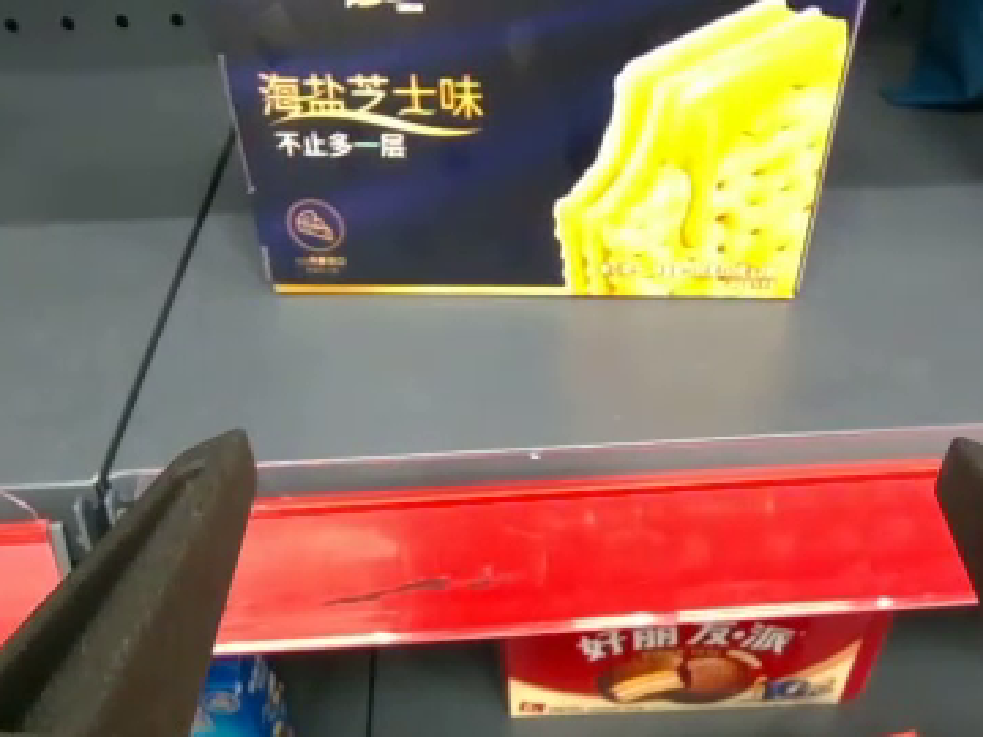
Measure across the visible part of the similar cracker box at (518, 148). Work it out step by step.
Physical size ≈ 15.4 cm
Edge pixels: (241, 148), (825, 148)
Size in the image = 825 - 241 = 584 px
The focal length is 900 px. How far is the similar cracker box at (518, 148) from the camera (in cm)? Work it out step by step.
Depth = focal length × physical size / size in the image = 900 × 15.4 / 584 = 23.7 cm
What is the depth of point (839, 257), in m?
0.281
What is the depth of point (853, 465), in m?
0.222
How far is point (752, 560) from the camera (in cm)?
22.7
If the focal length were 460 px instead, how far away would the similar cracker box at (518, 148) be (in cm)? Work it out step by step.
Depth = focal length × physical size / size in the image = 460 × 15.4 / 584 = 12.1 cm
